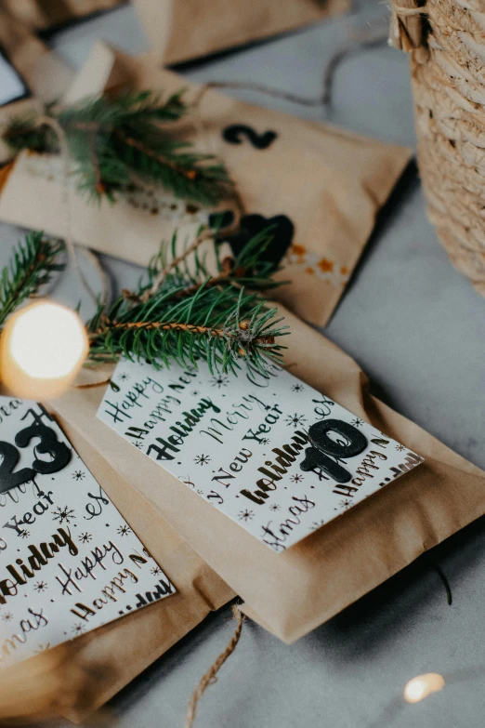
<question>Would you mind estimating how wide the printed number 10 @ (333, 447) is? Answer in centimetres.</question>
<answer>2.1 cm</answer>
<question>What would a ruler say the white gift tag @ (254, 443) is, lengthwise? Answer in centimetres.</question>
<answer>9.6 cm</answer>
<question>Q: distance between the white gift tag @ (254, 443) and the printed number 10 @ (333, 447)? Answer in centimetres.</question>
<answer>2.6 cm</answer>
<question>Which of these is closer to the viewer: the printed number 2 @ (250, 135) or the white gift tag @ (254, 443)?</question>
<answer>The white gift tag</answer>
